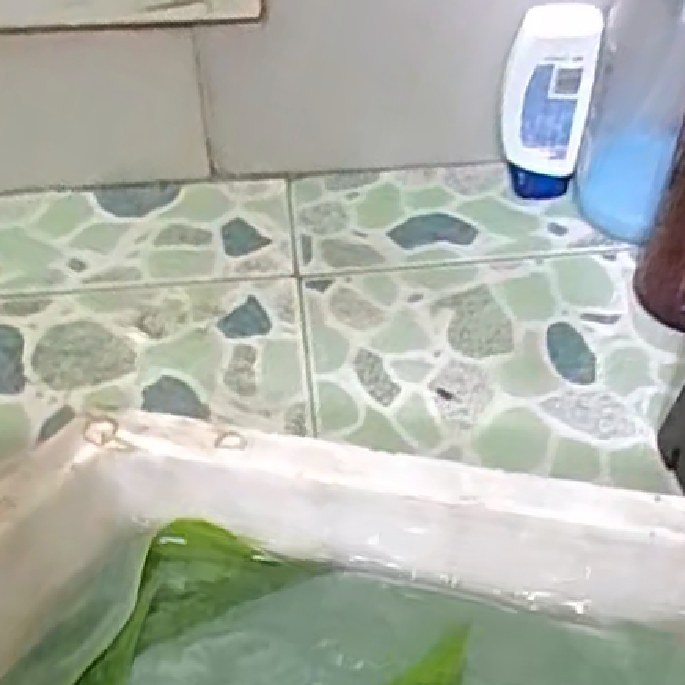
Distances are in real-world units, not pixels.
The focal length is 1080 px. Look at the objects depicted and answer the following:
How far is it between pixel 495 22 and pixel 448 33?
2.8 cm

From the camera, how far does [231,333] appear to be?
0.646m

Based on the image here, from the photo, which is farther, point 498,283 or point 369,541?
point 498,283

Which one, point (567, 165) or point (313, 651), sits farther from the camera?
point (567, 165)

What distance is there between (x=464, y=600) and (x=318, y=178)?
0.350 metres

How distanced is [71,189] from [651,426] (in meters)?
0.392

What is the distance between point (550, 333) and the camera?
641 mm

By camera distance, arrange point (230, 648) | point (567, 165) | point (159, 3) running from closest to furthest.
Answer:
point (230, 648) → point (159, 3) → point (567, 165)

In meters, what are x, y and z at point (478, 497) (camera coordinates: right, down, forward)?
(0.055, 0.063, 0.430)

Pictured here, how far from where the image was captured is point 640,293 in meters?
0.665

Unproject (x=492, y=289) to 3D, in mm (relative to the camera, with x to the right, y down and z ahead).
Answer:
(92, -31, 665)

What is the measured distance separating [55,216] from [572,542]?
1.374 feet

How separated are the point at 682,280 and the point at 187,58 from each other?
31.9 cm

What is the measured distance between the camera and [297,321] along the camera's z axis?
25.72 inches

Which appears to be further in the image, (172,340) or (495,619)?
(172,340)

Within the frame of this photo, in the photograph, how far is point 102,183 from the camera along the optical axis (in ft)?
2.343

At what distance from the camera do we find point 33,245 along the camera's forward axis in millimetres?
689

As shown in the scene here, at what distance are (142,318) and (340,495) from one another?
0.253m

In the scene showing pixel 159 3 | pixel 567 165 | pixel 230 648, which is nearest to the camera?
pixel 230 648

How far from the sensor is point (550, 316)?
0.649m

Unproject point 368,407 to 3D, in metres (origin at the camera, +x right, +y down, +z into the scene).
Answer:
(0.015, 0.038, 0.613)

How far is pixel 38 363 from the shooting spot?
0.633 metres

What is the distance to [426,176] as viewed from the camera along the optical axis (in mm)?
724
